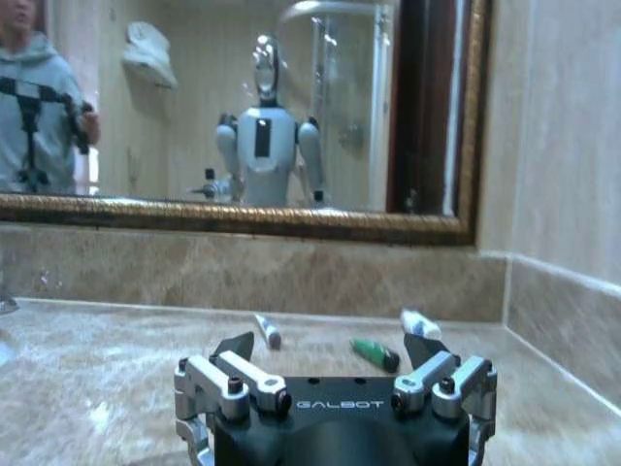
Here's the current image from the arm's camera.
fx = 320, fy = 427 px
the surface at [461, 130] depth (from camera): 664 millimetres
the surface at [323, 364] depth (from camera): 515 millimetres
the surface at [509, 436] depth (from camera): 384 millimetres
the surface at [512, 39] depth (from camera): 672 millimetres
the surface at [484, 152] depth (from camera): 680 millimetres
